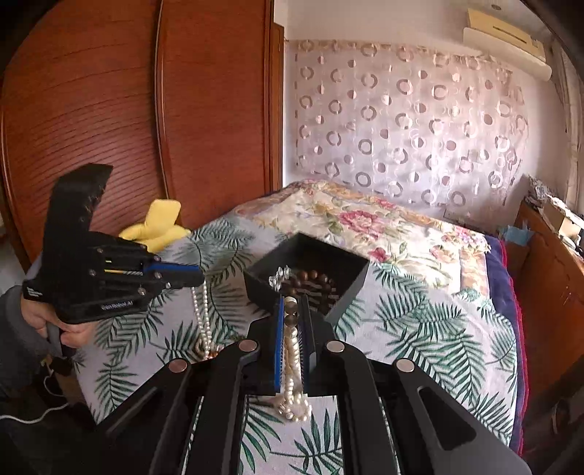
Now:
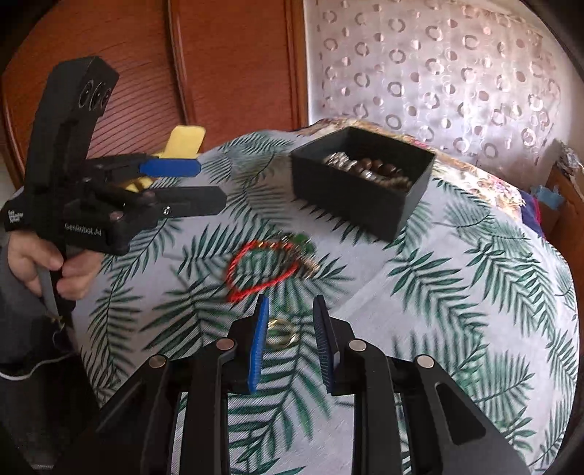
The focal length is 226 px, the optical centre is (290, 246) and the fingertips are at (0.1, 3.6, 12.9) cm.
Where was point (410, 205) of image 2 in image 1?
[339, 310]
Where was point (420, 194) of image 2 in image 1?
[353, 295]
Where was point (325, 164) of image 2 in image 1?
[268, 284]
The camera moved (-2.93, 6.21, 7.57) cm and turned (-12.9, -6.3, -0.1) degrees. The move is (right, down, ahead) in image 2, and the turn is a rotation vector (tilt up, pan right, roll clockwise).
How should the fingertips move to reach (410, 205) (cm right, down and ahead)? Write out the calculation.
Match in image 1: (339, 310)
Lens distortion: too large to triangulate
Depth by eye ≈ 18.6 cm
Right of the camera ≈ 11.1 cm
Down from the camera ≈ -3.8 cm
From the fingertips = (right, down, depth) - fingertips = (11.1, -3.8, 18.6) - (0.1, 3.6, 12.9) = (11.0, -7.4, 5.7) cm
Would the fingertips close on that exact spot? no
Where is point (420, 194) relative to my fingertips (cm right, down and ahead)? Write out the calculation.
Match in image 1: (353, 295)
Lens distortion: too large to triangulate
Depth by eye ≈ 21.4 cm
Right of the camera ≈ 14.3 cm
Down from the camera ≈ -5.7 cm
From the fingertips = (right, down, depth) - fingertips = (14.3, -5.7, 21.4) - (0.1, 3.6, 12.9) = (14.2, -9.3, 8.5) cm
Would the fingertips close on that exact spot? no
